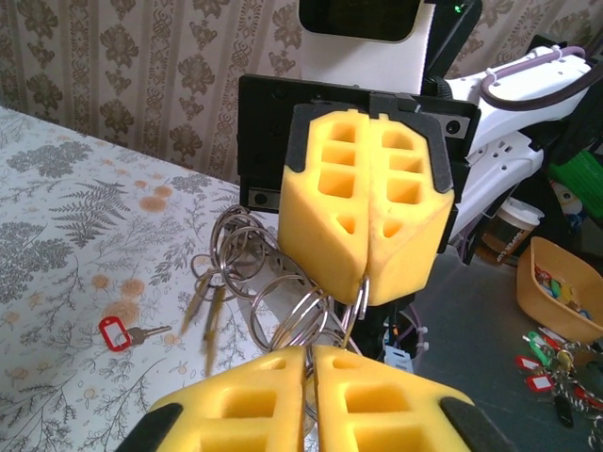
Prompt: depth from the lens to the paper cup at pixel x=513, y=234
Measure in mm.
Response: ~758mm

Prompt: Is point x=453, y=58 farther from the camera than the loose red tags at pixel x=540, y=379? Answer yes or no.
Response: no

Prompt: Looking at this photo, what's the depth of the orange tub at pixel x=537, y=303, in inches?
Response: ~26.4in

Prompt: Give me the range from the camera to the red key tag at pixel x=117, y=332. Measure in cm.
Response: ~40.8cm

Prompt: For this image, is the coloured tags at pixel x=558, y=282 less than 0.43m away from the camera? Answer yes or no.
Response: no

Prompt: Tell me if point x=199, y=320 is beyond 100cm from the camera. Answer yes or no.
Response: no

